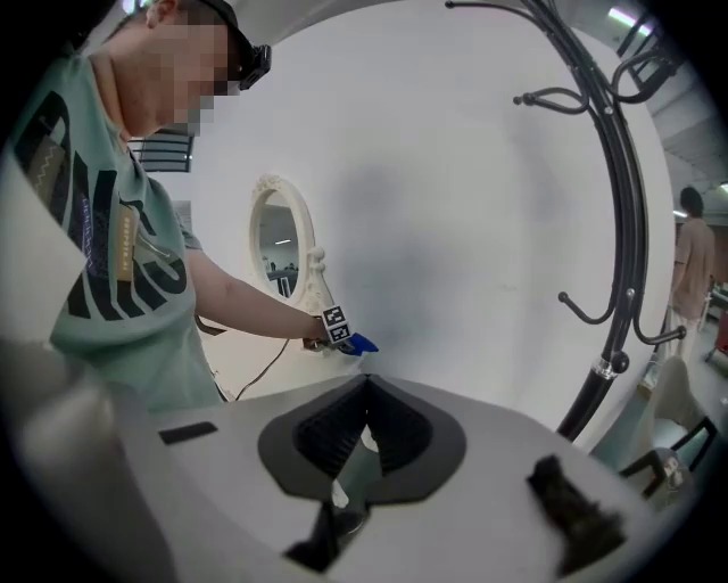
1. From where this photo was taken, how far away is the point at [471, 296]?
Roughly 486 mm
2. which one closer to camera, the point at [316, 193] or the point at [485, 188]?
The point at [485, 188]
3. Looking at this photo, what's the depth of the point at [396, 276]?
Roughly 585 mm
4. Could you tell me how far apart the point at [485, 188] and the point at [347, 214] really are?
Roughly 464 mm
